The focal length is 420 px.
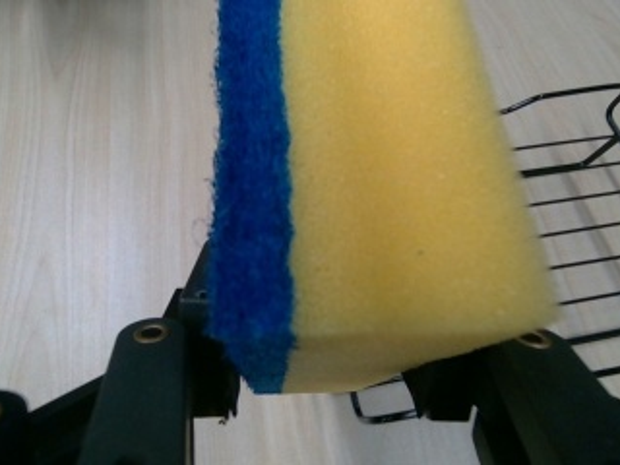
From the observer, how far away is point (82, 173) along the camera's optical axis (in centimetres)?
25.7

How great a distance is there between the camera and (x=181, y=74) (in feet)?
0.98

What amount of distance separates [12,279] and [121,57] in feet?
0.58

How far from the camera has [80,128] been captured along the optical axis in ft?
0.89

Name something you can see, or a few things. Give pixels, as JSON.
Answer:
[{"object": "black wire rack", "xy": [599, 223]}]

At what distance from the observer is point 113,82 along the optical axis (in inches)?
11.39

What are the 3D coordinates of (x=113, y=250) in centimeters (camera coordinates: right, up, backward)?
(-11.6, -1.1, -23.8)

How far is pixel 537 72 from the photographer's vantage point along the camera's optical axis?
0.33 metres

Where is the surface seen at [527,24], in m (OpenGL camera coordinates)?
(0.171, 0.165, -0.348)

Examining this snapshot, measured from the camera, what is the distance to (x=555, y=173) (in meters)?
0.29

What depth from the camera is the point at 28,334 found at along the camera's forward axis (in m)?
0.21

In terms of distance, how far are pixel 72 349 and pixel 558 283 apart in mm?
276

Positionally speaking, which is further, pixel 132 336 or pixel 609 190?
pixel 609 190

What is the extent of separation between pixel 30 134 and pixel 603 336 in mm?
369

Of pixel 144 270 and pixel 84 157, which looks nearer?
pixel 144 270

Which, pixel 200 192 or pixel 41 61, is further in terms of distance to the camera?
pixel 41 61

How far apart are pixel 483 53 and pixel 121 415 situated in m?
0.36

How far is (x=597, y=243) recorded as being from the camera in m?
0.27
